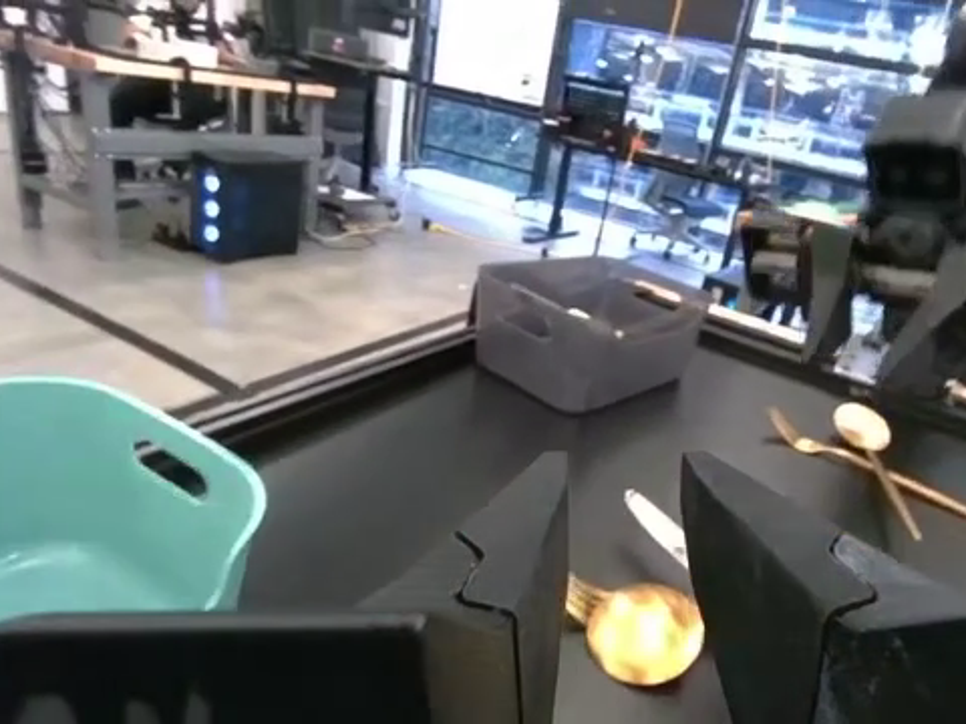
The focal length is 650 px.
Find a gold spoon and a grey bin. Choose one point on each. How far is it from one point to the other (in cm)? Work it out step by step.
Gold spoon: pixel (642, 620), depth ≈ 30.1 cm
Grey bin: pixel (580, 360), depth ≈ 49.6 cm
Difference across the image ≈ 12.5 cm
Depth difference = 49.6 - 30.1 = 19.5 cm
Straight-line distance = √(difference across the image² + depth difference²) = √(12.5² + 19.5²) = 23.2 cm
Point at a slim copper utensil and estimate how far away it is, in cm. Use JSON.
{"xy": [808, 445], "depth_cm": 53.5}
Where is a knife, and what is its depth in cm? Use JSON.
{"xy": [655, 521], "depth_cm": 36.4}
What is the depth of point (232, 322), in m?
2.558
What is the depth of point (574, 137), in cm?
435.6
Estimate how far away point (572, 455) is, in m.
0.454
